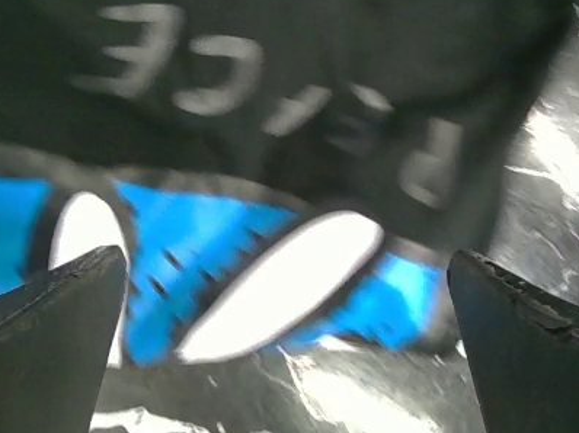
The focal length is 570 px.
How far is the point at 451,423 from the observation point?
1.036 ft

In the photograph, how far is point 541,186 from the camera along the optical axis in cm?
29.3

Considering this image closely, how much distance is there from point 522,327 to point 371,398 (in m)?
0.19

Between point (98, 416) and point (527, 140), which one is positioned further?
point (527, 140)

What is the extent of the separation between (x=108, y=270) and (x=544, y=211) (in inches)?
9.47

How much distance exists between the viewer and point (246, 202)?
0.618 feet

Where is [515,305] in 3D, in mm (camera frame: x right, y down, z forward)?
(44, 17, 111)

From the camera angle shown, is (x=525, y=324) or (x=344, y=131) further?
(x=344, y=131)

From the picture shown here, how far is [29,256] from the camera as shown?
0.496 ft

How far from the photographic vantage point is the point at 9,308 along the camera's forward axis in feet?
0.33

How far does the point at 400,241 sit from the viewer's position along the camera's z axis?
19.5 centimetres

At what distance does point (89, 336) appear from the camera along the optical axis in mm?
128

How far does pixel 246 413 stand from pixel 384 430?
8.2 centimetres

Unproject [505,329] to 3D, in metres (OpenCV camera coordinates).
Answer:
(0.044, 0.023, 0.116)

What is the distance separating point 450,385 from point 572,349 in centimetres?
23.3

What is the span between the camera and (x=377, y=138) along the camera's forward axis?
19.5 cm

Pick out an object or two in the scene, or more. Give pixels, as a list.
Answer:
- shirt (262,2)

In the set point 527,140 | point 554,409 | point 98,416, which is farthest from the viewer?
point 527,140
